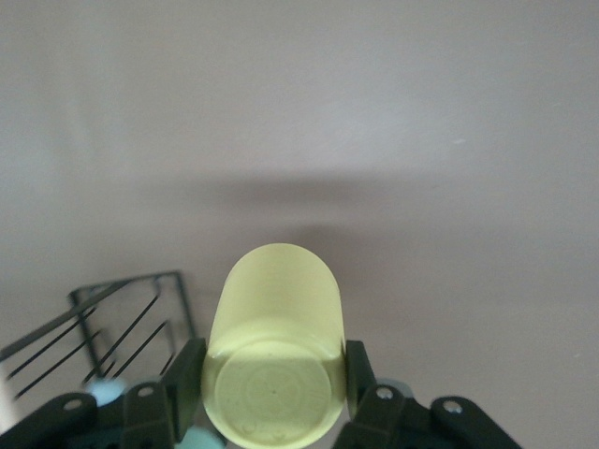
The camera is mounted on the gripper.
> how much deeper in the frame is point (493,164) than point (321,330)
20.9 cm
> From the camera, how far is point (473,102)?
34.4 cm
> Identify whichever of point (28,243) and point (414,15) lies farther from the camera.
point (28,243)
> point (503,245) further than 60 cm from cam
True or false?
false
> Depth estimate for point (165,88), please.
36.4 cm
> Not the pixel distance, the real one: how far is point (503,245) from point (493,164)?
8.3 cm
